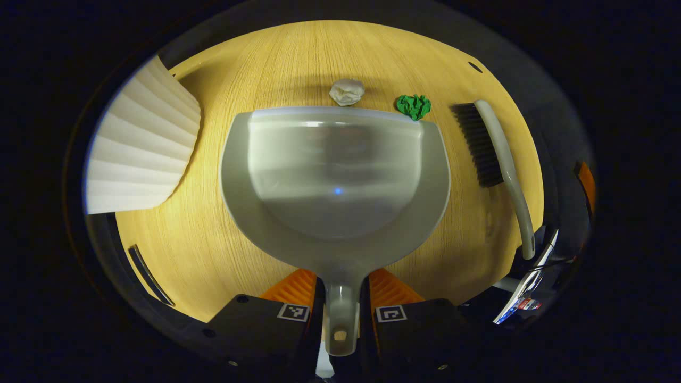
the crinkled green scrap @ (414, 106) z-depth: 17 cm
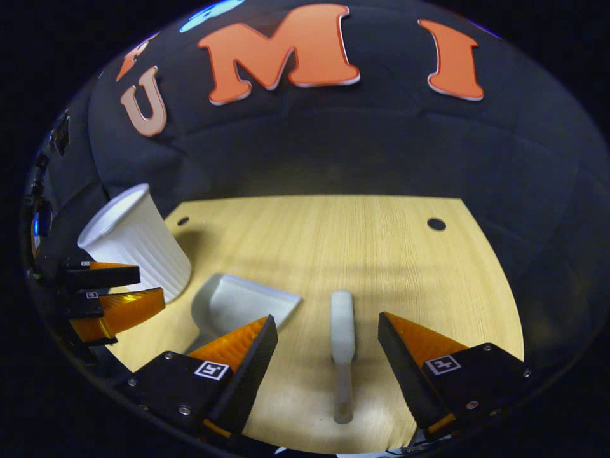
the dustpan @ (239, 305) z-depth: 32 cm
